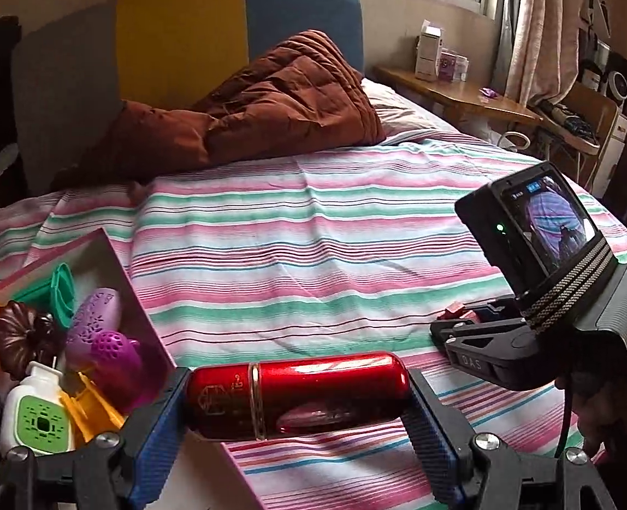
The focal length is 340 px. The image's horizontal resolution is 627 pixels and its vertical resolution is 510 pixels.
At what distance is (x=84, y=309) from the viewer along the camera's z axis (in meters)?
0.209

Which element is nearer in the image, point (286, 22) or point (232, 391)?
point (232, 391)

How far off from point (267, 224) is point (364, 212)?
0.376 ft

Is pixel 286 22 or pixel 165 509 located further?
pixel 286 22

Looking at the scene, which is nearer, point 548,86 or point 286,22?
point 286,22

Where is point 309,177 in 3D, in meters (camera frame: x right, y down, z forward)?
(-0.004, -0.102, 0.439)

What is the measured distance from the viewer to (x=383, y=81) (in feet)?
3.869

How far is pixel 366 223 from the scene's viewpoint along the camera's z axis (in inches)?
14.67

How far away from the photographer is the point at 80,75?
0.683 metres

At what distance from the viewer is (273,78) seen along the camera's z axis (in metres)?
0.561

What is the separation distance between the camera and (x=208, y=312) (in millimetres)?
253

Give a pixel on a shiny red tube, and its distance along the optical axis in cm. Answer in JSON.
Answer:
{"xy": [295, 402], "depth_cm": 9.6}

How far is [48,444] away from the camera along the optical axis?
0.123 m

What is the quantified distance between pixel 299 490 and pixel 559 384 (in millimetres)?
154

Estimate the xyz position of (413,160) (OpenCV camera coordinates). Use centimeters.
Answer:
(16.4, -15.5, 52.0)

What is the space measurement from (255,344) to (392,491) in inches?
5.54

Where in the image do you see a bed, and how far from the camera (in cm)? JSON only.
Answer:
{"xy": [353, 250], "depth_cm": 33.5}

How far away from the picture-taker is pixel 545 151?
1423 millimetres

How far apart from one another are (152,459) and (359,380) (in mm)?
66
